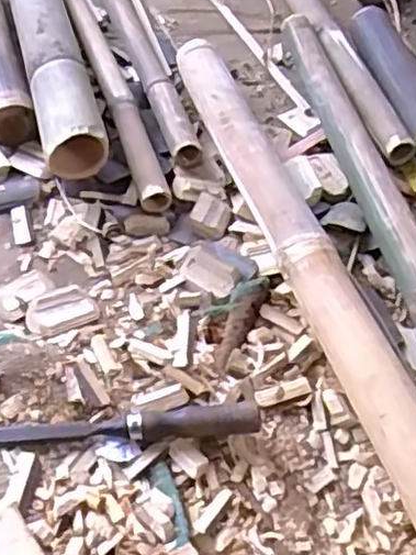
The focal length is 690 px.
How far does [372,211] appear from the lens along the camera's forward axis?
71.5cm

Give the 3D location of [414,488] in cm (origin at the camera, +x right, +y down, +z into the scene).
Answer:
(15.2, 15.5, 53.2)

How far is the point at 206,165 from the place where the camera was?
793 mm

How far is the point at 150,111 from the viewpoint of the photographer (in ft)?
2.723

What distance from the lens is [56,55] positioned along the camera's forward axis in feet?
2.560

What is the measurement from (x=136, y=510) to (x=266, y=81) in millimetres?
584

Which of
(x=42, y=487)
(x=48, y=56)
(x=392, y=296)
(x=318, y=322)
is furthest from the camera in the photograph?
(x=48, y=56)

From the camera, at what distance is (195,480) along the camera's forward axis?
57.3 cm

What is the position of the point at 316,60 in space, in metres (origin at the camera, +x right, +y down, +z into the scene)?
(0.139, -0.276, 0.866)

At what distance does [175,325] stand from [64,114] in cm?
24.9

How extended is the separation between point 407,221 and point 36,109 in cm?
42.2

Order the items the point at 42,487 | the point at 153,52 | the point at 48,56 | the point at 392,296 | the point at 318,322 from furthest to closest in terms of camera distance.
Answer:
the point at 153,52 > the point at 48,56 > the point at 392,296 > the point at 318,322 > the point at 42,487

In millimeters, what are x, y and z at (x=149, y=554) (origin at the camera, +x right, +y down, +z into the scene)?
(-44, 204, 528)

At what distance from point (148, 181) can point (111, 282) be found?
11.5 cm

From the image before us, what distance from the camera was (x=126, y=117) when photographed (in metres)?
0.787

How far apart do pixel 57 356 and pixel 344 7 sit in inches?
28.74

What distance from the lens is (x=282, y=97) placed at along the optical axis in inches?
34.92

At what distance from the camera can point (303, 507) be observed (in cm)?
57.0

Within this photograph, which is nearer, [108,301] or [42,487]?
[42,487]

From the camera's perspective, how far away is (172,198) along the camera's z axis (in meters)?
0.729

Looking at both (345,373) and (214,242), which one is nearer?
(345,373)

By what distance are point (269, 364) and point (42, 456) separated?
0.213 metres

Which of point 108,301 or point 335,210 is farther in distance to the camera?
point 335,210
